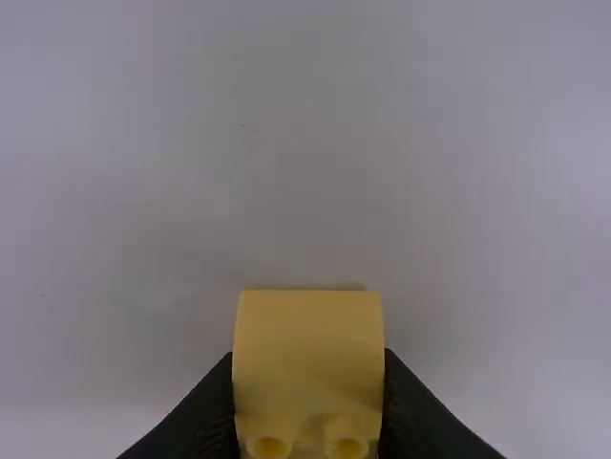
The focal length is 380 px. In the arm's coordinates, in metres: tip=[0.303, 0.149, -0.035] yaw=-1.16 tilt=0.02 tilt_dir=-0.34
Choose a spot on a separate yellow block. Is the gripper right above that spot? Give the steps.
Separate yellow block: at (307, 353)
Going straight down, the gripper lands at: (309, 371)
Error right in the image ~ 0.000 m
Error up in the image ~ 0.014 m
Image right, in the arm's axes = (cos(yaw), sin(yaw)) = (cos(-1.16), sin(-1.16)) = (0.399, -0.917)
Image up, in the arm's axes = (-sin(yaw), cos(yaw)) = (0.917, 0.399)
Move = error right * image right + error up * image up = 0.000 * (0.399, -0.917) + 0.014 * (0.917, 0.399) = (0.013, 0.006) m
Target = tip + move = (0.303, 0.149) + (0.013, 0.006) = (0.316, 0.155) m
Distance to move = sqrt(0.013**2 + 0.006**2) = 0.014 m
Lined up (within 0.02 m)? 0.014 < 0.02, so yes
